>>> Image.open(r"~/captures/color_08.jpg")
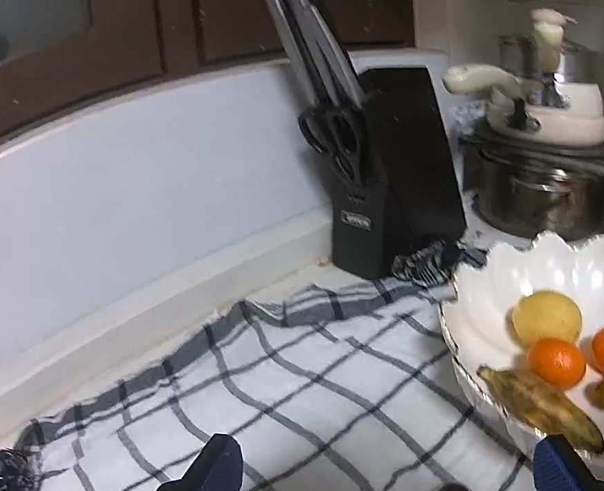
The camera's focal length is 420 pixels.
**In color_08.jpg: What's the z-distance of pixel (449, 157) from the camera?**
18.8 in

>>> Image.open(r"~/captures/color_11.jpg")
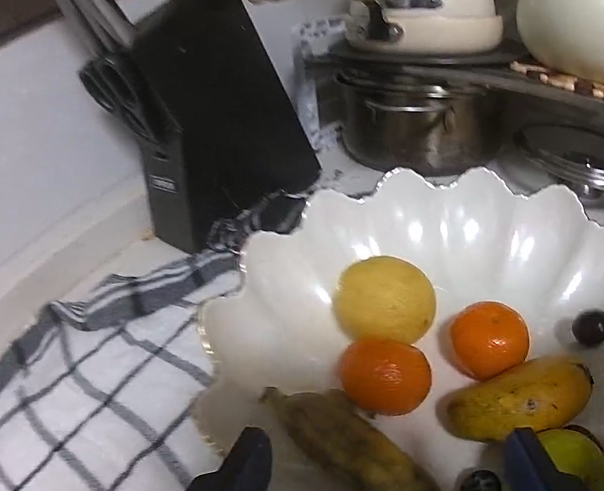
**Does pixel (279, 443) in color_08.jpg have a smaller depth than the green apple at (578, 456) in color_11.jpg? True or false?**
False

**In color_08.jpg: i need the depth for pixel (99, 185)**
15.1 in

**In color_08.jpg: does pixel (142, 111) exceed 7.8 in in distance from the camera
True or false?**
True

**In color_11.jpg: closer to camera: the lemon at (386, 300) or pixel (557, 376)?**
Pixel (557, 376)

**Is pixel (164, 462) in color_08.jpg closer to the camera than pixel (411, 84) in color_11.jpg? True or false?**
True

